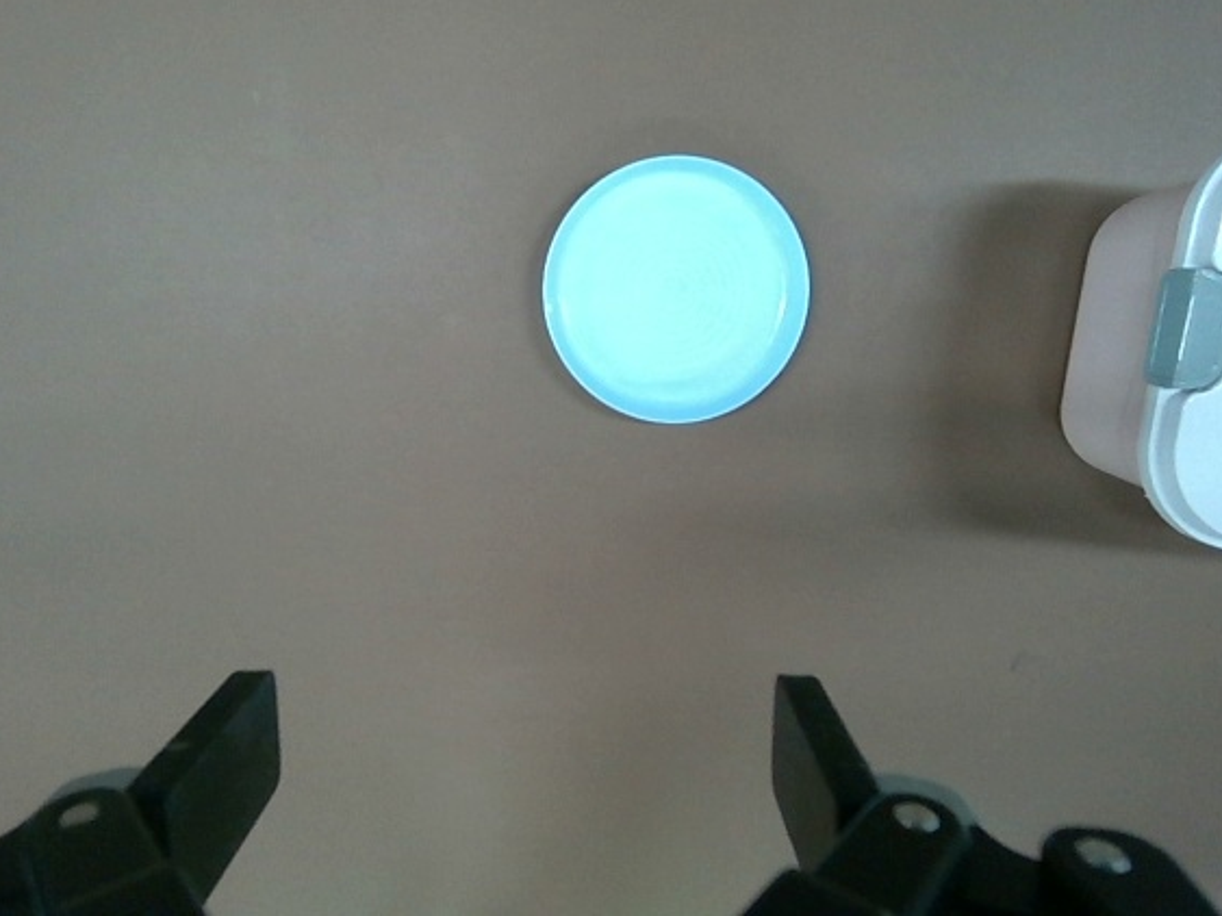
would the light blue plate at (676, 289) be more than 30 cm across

No.

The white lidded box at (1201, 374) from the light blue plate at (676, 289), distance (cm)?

31.3

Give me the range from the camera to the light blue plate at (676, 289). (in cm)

60.0

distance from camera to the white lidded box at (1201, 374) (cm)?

45.2

